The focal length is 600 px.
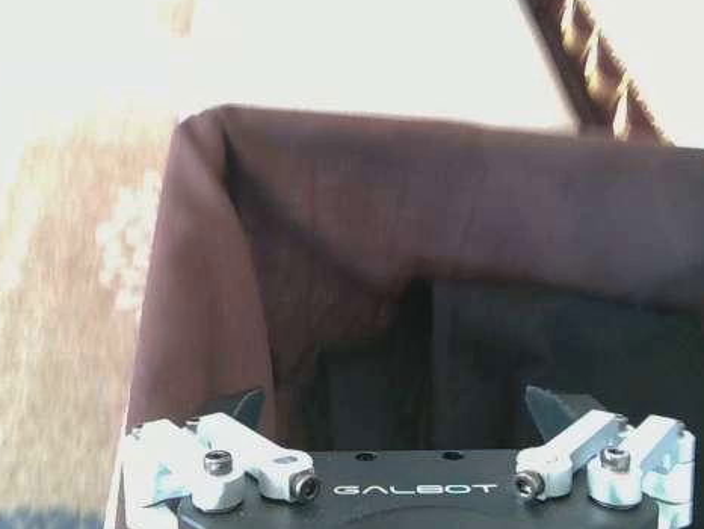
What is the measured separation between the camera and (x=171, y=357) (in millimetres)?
207

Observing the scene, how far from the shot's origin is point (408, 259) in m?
0.348

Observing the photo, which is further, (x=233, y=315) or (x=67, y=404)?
(x=67, y=404)

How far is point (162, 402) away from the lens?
0.655 ft

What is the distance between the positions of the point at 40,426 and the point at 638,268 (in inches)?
23.85

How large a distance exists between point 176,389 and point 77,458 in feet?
1.671

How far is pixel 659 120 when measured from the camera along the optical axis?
0.556m

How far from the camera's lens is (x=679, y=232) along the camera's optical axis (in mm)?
354

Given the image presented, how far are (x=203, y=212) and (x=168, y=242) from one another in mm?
19

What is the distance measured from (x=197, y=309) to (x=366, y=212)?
0.128m

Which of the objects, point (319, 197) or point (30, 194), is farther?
point (30, 194)

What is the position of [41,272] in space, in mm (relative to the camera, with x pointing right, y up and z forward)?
(-391, -10, 757)

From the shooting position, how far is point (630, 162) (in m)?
0.319

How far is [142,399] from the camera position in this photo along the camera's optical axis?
19.9cm

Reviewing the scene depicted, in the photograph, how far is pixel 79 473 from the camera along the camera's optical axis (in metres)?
0.620

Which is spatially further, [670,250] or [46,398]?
[46,398]

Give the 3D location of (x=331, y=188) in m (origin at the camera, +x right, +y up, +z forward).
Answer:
(-0.010, 0.039, 0.306)

